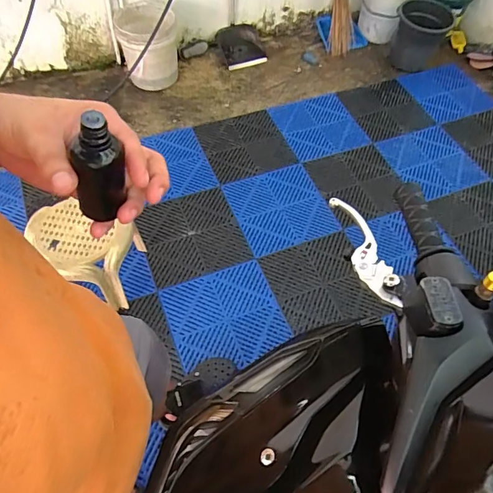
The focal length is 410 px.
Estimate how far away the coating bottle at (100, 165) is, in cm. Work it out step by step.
Edge pixels: (94, 110), (100, 222)
Real span ~ 8.1 cm
Span in pixels = sqrt((100 - 94)**2 + (222 - 110)**2) = 112 px
Distance = focal length * real span / span in pixels = 410 * 8.1 / 112 = 29.7 cm
